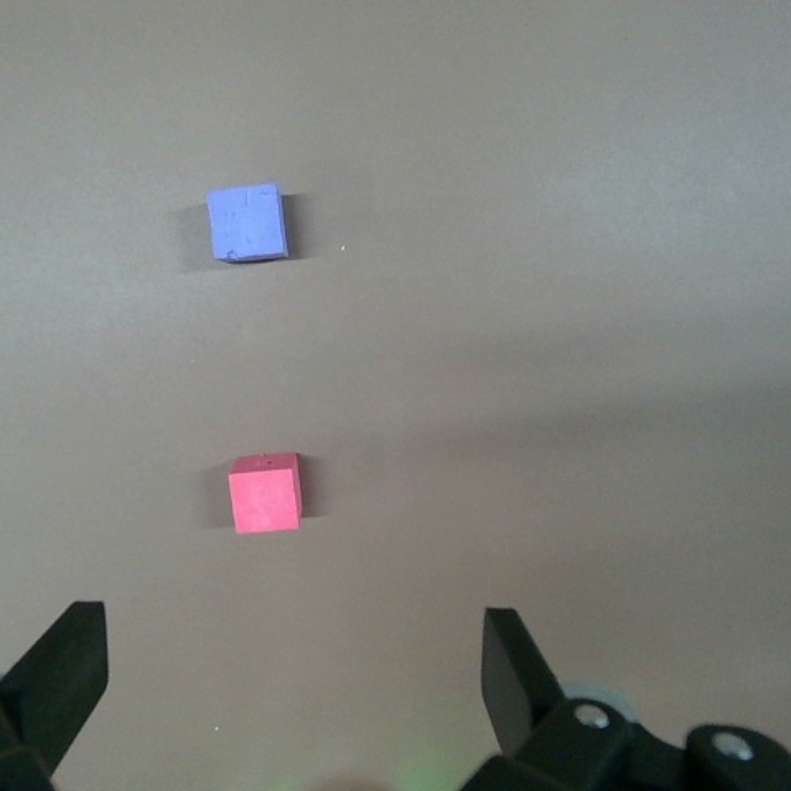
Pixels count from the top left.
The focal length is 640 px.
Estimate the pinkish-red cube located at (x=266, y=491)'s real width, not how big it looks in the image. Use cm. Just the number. 6.9
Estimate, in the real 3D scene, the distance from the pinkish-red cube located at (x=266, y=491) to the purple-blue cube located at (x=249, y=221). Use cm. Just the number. 24.3
